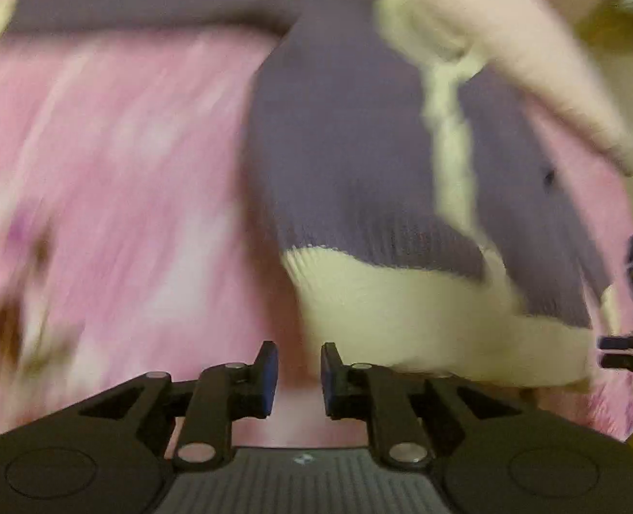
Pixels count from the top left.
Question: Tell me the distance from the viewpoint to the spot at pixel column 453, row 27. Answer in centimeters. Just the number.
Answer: 50.4

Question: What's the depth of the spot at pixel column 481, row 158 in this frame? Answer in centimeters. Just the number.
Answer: 41.8

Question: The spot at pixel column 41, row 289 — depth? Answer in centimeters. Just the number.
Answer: 16.8

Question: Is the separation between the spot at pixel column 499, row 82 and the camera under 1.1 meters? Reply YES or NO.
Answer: YES

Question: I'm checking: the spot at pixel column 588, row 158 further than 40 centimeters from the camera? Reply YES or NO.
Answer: YES

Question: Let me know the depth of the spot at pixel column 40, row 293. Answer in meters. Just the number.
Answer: 0.167

